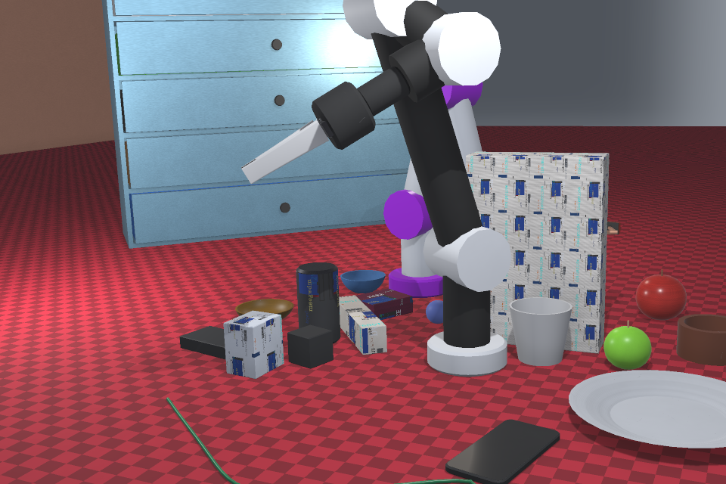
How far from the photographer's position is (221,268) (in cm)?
186.2

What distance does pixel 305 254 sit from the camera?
1.97 metres

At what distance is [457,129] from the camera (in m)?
1.49

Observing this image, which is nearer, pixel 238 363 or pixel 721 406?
pixel 721 406

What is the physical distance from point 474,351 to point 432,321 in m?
0.24

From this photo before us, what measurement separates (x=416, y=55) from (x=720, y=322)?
0.62 m

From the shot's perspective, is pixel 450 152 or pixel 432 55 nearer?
pixel 432 55

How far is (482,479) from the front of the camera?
86.6 centimetres

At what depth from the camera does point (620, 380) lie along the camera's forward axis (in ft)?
3.59

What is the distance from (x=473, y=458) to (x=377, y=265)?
958 mm

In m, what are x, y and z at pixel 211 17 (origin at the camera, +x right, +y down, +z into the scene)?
(-0.375, -0.554, 2.066)

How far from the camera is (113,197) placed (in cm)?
300.3

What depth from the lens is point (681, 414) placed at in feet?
3.33

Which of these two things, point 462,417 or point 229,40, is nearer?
point 462,417

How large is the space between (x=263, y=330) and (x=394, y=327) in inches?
11.16

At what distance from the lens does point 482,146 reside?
441.0 centimetres

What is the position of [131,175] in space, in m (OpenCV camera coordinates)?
(-0.571, -0.165, 2.060)
